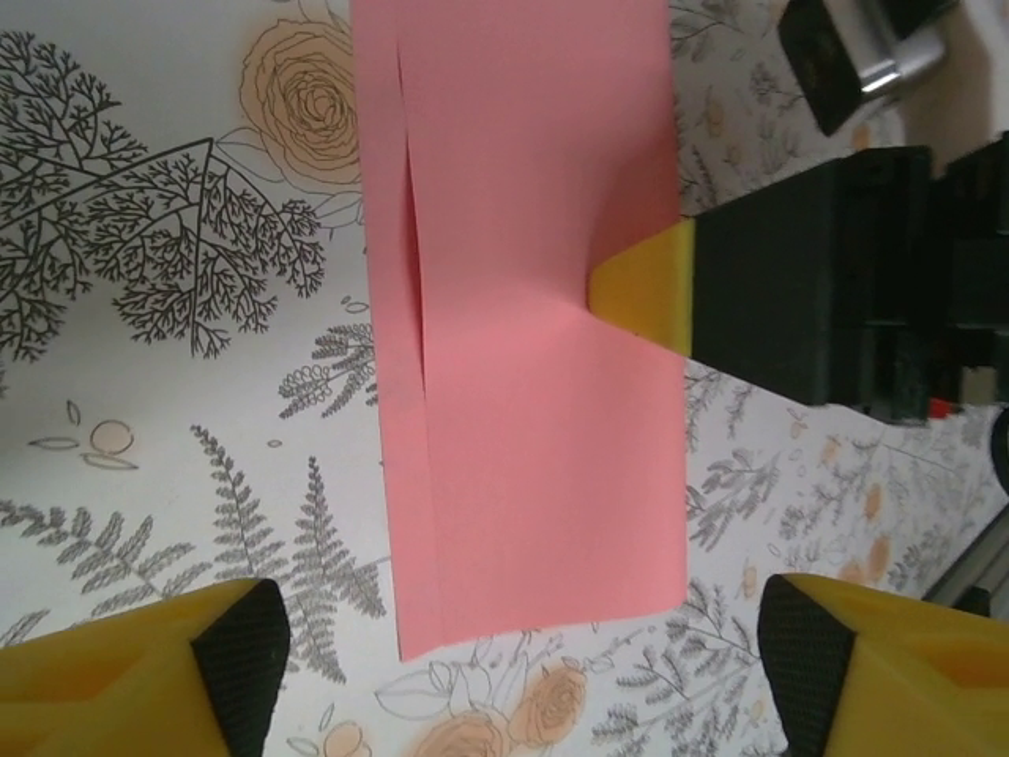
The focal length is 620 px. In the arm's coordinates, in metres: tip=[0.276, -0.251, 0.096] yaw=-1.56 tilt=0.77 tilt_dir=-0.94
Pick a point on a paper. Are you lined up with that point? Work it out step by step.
Paper: pixel (530, 109)
Spot straight below the gripper: (325, 507)
Gap right in the image ≈ 0.060 m
Gap up in the image ≈ 0.110 m
Image right, in the arm's axes = (cos(yaw), sin(yaw)) = (cos(-1.56), sin(-1.56)) = (0.011, -1.000)
Image up, in the arm's axes = (-sin(yaw), cos(yaw)) = (1.000, 0.011)
Move = gap right × image right + gap up × image up = 0.060 × (0.011, -1.000) + 0.110 × (1.000, 0.011) = (0.111, -0.059) m
Goal = tip + move = (0.276, -0.251) + (0.111, -0.059) = (0.387, -0.310) m
Distance to move = √(0.111² + (-0.059)²) = 0.126 m
Lined up (within 0.02 m)? 0.126 ≥ 0.02, so no
